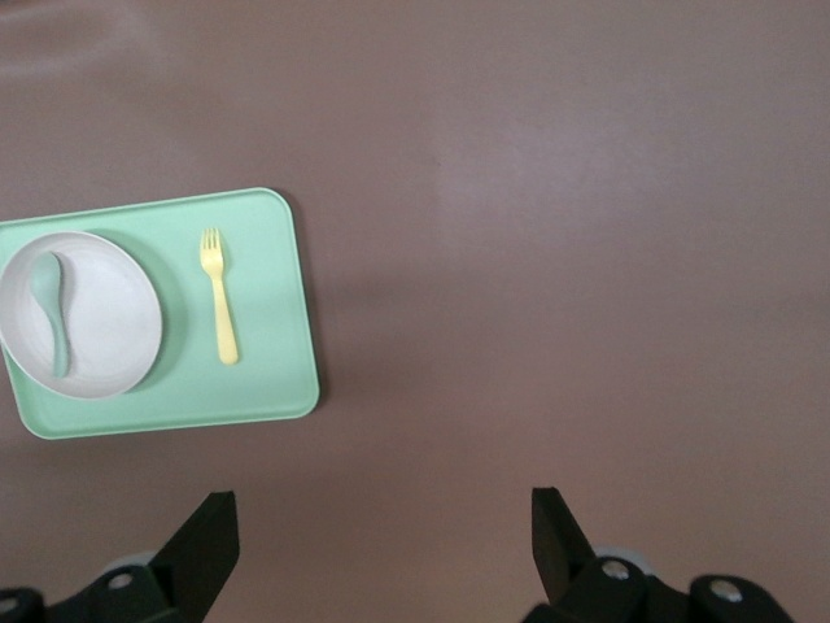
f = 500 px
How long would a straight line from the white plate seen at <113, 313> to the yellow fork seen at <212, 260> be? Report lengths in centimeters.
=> 14.0cm
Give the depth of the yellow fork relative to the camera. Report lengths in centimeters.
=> 56.5cm
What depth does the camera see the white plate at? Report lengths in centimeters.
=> 58.4cm
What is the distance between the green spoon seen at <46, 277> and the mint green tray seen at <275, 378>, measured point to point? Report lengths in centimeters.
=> 28.1cm
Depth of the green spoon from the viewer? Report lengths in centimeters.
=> 56.3cm
